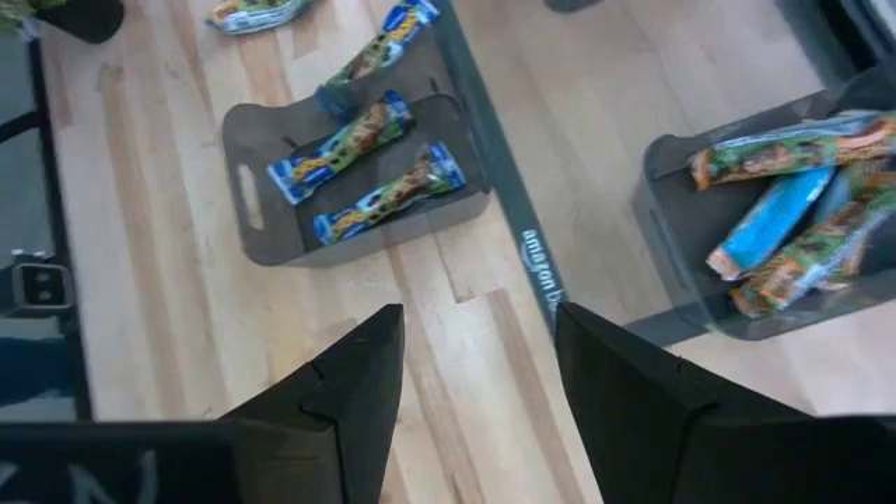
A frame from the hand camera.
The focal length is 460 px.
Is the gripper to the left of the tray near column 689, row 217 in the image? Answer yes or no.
Yes
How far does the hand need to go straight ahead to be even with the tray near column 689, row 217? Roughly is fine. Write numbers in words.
Twenty-four centimetres
